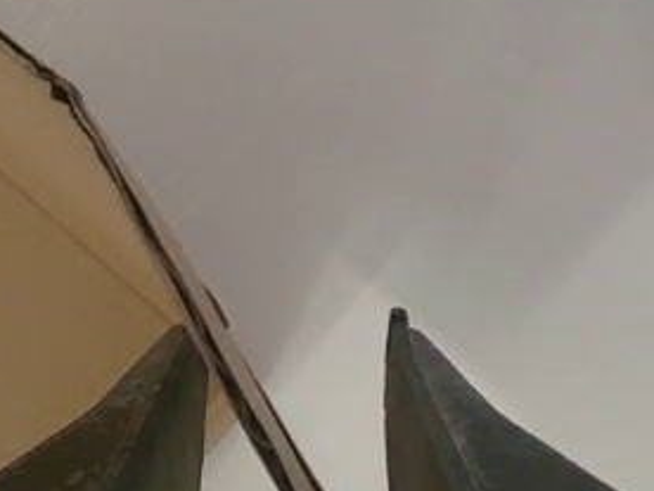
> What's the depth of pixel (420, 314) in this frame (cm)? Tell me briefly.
36.4 centimetres, roughly.
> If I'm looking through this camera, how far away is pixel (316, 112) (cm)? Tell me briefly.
About 37.7 centimetres.
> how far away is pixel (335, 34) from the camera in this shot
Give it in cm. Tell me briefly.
Depth: 38.1 centimetres.
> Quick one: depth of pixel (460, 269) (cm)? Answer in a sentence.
Its depth is about 36.6 centimetres.
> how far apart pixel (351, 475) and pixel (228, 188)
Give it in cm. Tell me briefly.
Looks like 11.1 centimetres.
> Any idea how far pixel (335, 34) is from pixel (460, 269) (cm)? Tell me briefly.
Close to 9.9 centimetres.
